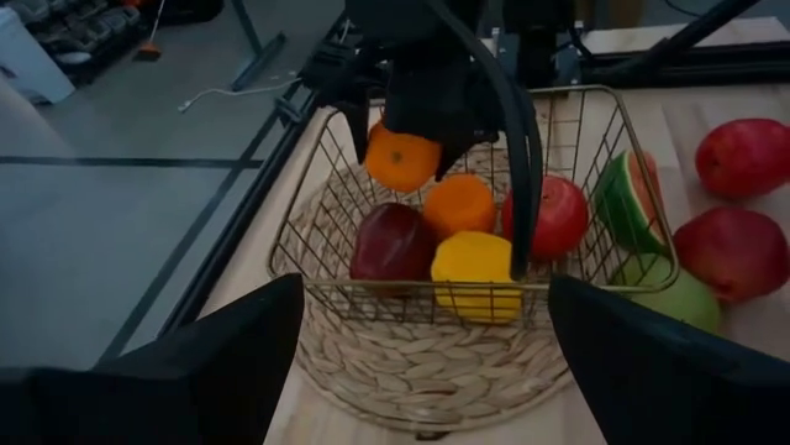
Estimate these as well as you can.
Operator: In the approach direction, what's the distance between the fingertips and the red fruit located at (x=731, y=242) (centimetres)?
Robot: 20.3
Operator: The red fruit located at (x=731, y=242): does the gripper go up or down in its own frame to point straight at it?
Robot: down
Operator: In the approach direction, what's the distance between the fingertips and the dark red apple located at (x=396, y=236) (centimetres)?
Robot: 25.2
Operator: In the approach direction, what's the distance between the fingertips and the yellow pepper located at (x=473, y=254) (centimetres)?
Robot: 22.0
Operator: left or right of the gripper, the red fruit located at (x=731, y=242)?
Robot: right
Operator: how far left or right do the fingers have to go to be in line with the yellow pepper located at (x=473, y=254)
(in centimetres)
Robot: 5.4 to the right
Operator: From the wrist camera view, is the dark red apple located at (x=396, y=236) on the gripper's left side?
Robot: Yes
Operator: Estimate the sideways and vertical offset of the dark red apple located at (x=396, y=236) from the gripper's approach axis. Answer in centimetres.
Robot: 1.2 to the left, 8.2 down
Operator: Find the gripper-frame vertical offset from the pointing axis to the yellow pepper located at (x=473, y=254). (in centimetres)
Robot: 8.5 down
